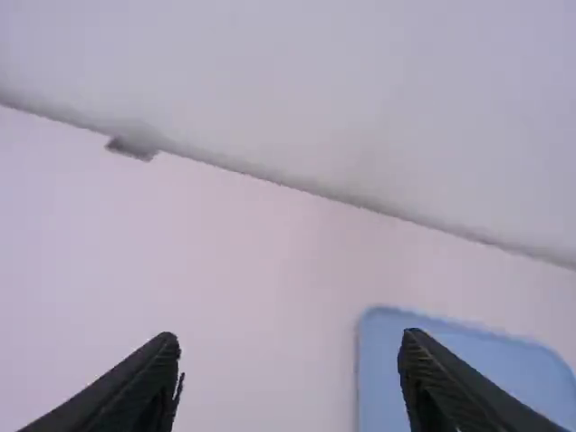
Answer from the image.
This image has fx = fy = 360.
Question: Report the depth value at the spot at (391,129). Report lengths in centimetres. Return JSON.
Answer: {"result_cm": 47.6}

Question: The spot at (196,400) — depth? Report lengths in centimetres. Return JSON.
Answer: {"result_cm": 31.5}

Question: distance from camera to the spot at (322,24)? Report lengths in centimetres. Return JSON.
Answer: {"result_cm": 40.1}

